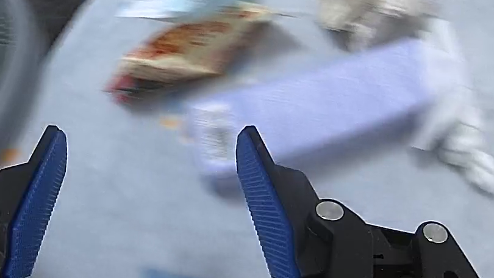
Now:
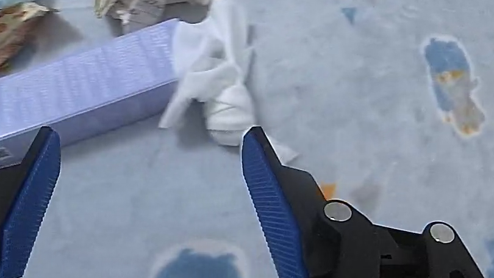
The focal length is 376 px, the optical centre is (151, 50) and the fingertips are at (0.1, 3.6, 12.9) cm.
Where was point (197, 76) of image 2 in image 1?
[455, 98]
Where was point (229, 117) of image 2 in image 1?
[470, 139]
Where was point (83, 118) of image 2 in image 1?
[344, 135]
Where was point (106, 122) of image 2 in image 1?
[354, 140]
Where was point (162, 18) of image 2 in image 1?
[391, 35]
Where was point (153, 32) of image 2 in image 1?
[396, 49]
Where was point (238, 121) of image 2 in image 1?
[475, 143]
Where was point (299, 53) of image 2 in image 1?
[492, 79]
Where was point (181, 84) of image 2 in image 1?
[441, 104]
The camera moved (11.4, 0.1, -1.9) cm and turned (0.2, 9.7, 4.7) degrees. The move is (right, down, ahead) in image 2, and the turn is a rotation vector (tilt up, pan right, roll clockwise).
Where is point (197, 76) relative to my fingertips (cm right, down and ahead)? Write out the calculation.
In image 1: (455, 98)
Lens distortion: too large to triangulate
Estimated depth ~ 20.0 cm
Right of the camera = (x - centre x) * depth / focal length = (197 - 151) * 20.0 / 376 = 2.4 cm
Down from the camera = (y - centre y) * depth / focal length = (76 - 50) * 20.0 / 376 = 1.4 cm
Offset = (right, down, depth) - fingertips = (2.4, 1.4, 20.0) - (0.1, 3.6, 12.9) = (2.3, -2.2, 7.1) cm
Between the fingers? no
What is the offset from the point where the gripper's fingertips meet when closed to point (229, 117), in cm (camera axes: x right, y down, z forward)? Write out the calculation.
In image 1: (470, 139)
Lens distortion: too large to triangulate
Estimated depth ~ 19.7 cm
Right of the camera = (x - centre x) * depth / focal length = (229 - 151) * 19.7 / 376 = 4.1 cm
Down from the camera = (y - centre y) * depth / focal length = (117 - 50) * 19.7 / 376 = 3.5 cm
Offset = (right, down, depth) - fingertips = (4.1, 3.5, 19.7) - (0.1, 3.6, 12.9) = (4.0, -0.1, 6.8) cm
Between the fingers? no
